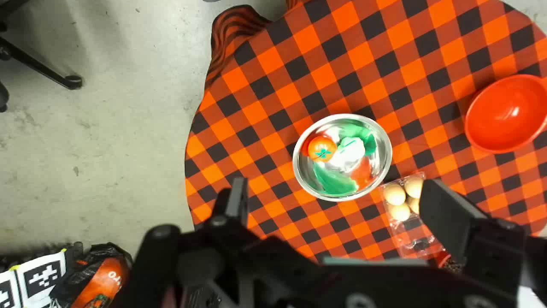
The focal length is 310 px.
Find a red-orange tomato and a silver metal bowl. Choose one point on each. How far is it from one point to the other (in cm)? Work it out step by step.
Red-orange tomato: pixel (322, 148), depth ≈ 67.5 cm
Silver metal bowl: pixel (327, 126), depth ≈ 66.4 cm
Offset in the image plane ≈ 4.6 cm
Depth offset = 67.5 - 66.4 = 1.1 cm
Straight-line distance = √(offset in the image plane² + depth offset²) = √(4.6² + 1.1²) = 4.7 cm
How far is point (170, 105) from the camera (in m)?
1.471
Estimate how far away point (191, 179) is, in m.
0.766
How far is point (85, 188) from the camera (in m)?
1.678
